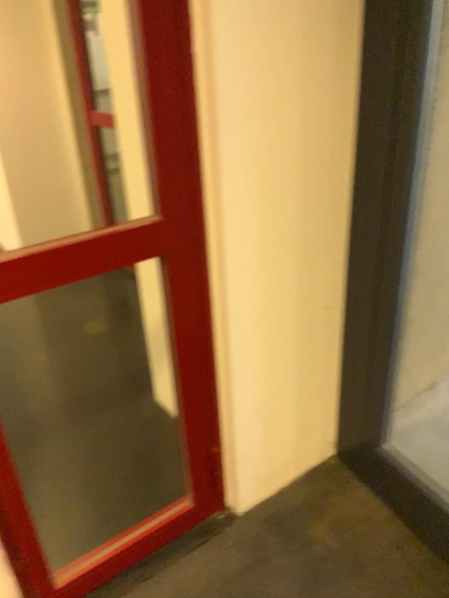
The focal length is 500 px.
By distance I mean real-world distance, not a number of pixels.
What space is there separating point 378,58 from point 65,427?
1.88 metres

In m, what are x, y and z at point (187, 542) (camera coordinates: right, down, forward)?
(-0.12, 0.83, 1.68)

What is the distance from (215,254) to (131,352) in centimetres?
154

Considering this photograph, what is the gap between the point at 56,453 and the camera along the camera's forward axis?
2098 millimetres

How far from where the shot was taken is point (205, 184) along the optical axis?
4.06ft

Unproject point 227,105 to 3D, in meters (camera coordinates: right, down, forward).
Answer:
(0.01, -0.45, 1.21)

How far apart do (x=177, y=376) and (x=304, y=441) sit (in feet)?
2.17

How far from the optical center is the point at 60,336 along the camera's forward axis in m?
2.95

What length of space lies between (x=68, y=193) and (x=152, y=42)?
2809mm

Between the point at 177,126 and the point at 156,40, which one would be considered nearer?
the point at 156,40

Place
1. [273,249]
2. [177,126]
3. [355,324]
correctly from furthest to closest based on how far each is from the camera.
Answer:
[355,324], [273,249], [177,126]

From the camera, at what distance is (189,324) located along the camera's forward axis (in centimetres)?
145

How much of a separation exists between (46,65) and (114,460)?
2.66 metres

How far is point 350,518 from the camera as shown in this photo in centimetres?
173

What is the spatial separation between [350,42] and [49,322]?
8.05 feet

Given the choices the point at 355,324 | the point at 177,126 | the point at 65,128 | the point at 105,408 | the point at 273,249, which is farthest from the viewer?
the point at 65,128

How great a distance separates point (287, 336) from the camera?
1536 mm

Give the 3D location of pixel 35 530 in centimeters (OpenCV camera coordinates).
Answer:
(-64, 81, 171)

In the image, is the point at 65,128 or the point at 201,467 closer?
the point at 201,467

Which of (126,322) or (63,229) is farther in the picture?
(63,229)

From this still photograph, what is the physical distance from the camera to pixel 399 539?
5.39 feet

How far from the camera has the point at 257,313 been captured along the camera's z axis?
4.99 feet

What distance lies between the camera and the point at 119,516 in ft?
5.79
